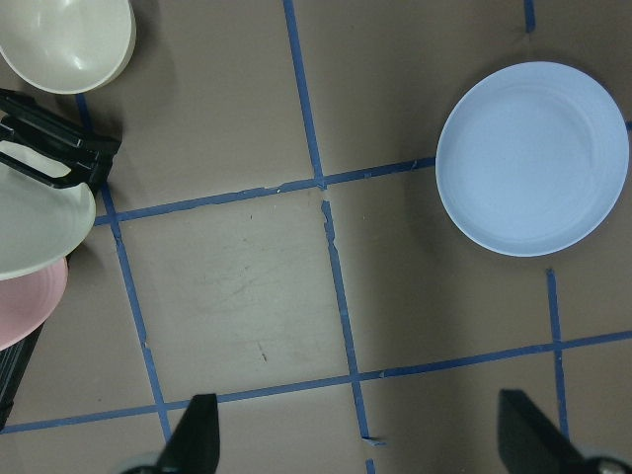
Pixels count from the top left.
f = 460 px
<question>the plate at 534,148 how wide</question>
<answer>19.9 centimeters</answer>
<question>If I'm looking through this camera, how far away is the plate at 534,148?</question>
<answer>49.1 centimeters</answer>
